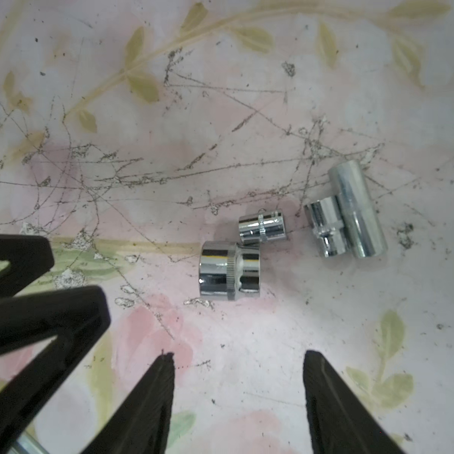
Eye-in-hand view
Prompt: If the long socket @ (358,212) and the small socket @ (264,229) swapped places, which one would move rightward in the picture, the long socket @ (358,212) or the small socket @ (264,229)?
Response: The small socket.

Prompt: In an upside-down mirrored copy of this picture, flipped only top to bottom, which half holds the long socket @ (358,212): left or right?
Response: Right.

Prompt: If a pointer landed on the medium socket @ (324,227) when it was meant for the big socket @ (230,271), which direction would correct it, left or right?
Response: Left.

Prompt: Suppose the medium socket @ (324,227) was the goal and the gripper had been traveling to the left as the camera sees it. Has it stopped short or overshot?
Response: Overshot.

